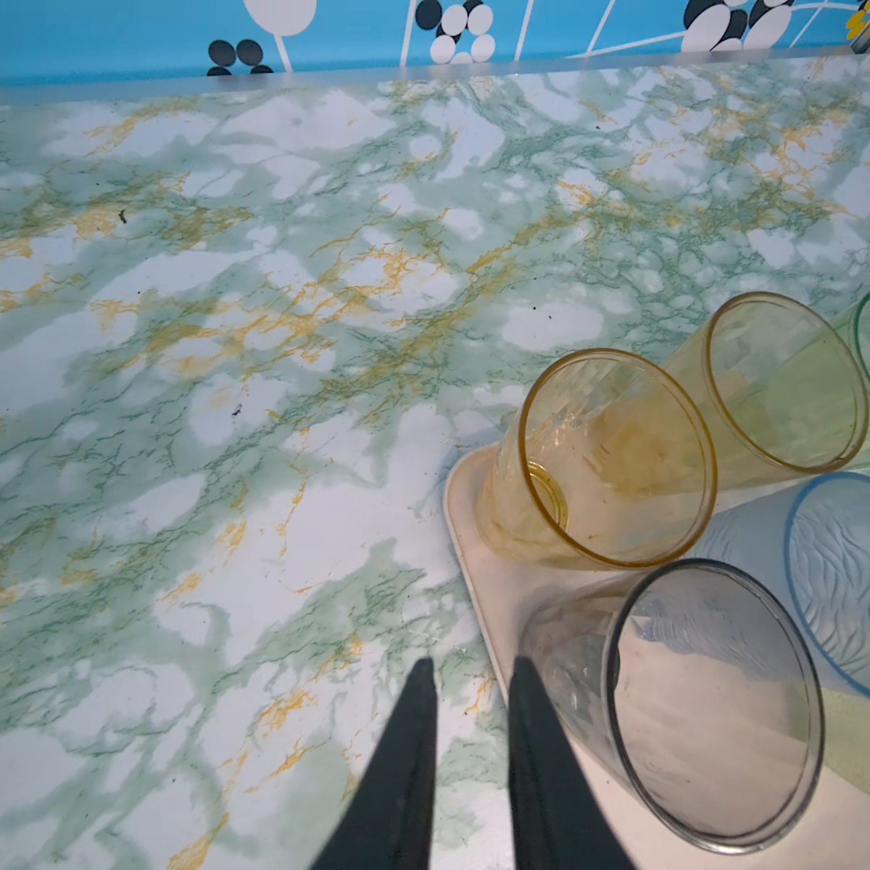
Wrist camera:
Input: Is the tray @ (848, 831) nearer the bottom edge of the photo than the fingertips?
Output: Yes.
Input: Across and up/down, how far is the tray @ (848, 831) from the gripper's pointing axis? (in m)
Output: Right: 0.235 m / down: 0.262 m.
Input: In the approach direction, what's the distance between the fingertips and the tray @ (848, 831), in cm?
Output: 9.3 cm.
